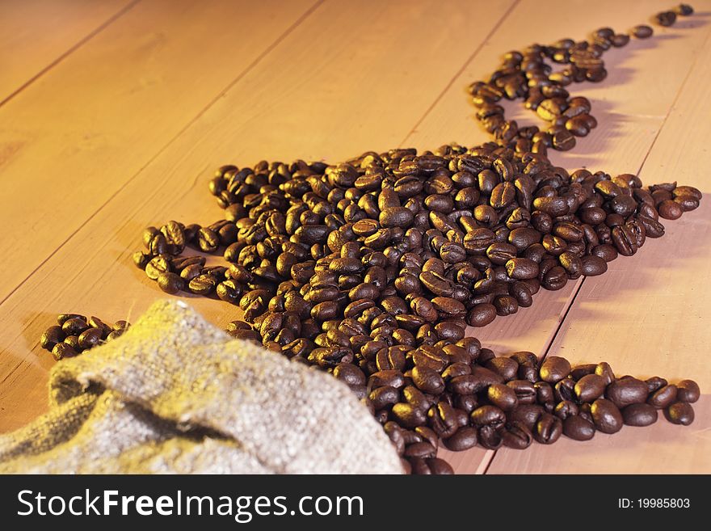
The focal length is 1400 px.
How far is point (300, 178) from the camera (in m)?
0.47
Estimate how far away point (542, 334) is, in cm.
41.4
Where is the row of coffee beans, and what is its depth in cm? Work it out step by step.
Pixel: (453, 391)
Opposite edges: (46, 338), (691, 420)
Span in pixels = sqrt((691 - 46)^2 + (420 - 338)^2) = 650 px
Actual span ≈ 17.6 cm
Distance from the camera = focal length * actual span / span in pixels = 1400 * 17.6 / 650 = 37.9 cm
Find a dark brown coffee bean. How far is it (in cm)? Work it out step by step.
Pixel: (627, 392)
Opposite edges: (605, 393), (648, 390)
Span in pixels = sqrt((648 - 605)^2 + (393 - 390)^2) = 43 px
Actual span ≈ 1.2 cm
Distance from the camera = focal length * actual span / span in pixels = 1400 * 1.2 / 43 = 39.1 cm
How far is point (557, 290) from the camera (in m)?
0.43
